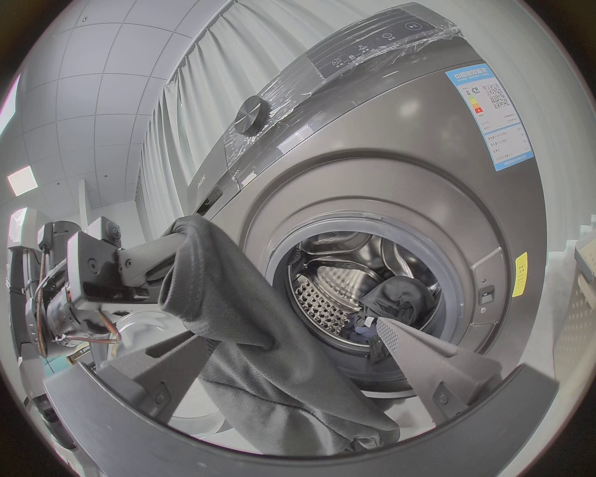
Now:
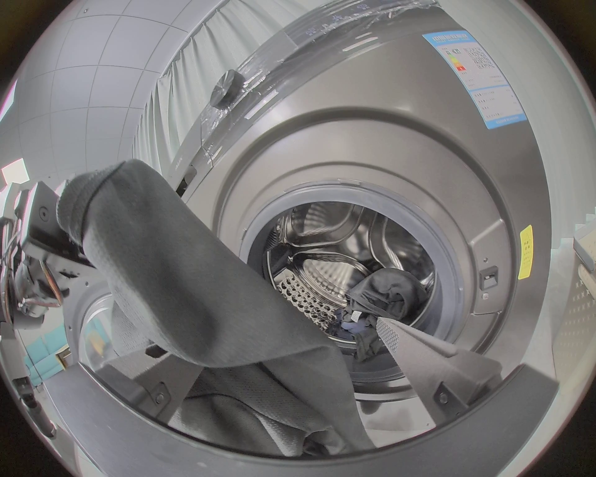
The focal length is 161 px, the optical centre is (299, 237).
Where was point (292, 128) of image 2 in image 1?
[319, 163]
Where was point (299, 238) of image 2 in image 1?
[314, 246]
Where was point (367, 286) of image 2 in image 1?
[380, 294]
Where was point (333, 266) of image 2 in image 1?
[346, 272]
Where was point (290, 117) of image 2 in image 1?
[320, 153]
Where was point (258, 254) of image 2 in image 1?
[281, 268]
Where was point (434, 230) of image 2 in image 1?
[440, 256]
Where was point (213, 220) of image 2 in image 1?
[240, 238]
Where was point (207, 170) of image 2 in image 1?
[234, 192]
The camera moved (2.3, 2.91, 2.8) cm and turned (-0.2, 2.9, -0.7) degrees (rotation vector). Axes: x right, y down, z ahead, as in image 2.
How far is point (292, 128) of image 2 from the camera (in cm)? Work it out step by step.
In image 1: (319, 163)
Lens distortion: too large to triangulate
Depth by eye ≈ 15.6 cm
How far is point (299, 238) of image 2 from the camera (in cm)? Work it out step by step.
In image 1: (314, 246)
Lens distortion: small
Without the rotation = (314, 246) rotated by (0.2, -2.9, 0.7) degrees = (306, 246)
Parallax in y = 246 − 238 = 8 px, too small to triangulate
Depth by eye ≈ 55.2 cm
